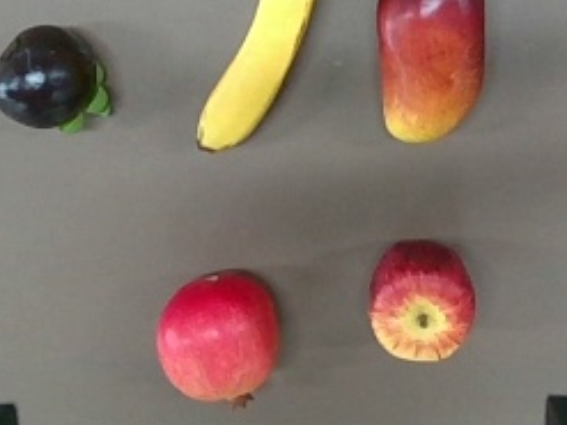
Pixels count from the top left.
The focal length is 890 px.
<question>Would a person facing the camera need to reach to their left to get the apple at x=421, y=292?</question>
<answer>Yes</answer>
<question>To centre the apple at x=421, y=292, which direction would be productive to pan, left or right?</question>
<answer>Right</answer>
